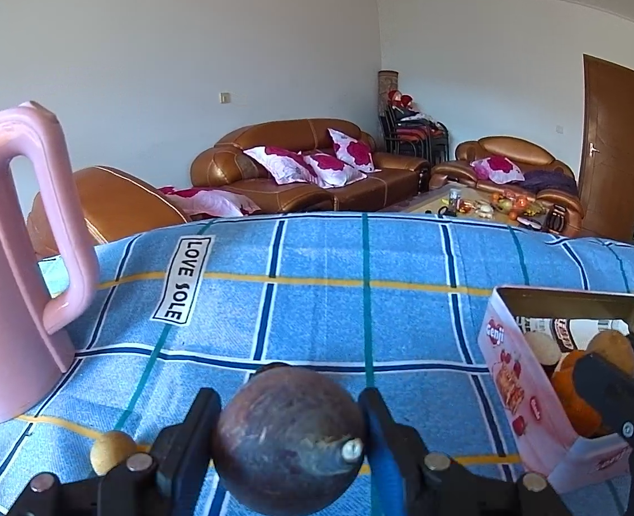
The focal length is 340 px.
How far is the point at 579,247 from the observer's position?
0.30 m

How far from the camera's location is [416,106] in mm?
3982

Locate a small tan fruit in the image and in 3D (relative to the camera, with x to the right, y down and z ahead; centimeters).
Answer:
(111, 451), at (-10.7, 9.8, 13.3)

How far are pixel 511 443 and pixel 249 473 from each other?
0.17 meters

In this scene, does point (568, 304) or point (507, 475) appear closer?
point (507, 475)

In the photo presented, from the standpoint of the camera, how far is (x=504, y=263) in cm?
29.1

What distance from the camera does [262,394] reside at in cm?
8.8

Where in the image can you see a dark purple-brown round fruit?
(287, 439)

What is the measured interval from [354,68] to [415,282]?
4.05 metres

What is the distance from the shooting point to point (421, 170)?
324.8 centimetres

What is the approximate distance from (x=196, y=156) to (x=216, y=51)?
2.913 feet

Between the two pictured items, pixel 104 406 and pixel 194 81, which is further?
pixel 194 81

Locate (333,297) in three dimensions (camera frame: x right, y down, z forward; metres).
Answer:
(0.013, 0.031, 0.272)

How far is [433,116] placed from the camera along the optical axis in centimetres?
390.1

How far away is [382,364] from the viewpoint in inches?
8.92

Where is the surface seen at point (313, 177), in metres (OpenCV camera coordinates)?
(-0.015, -0.551, 2.286)

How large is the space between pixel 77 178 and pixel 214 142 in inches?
64.67

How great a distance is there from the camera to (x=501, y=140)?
10.680 ft
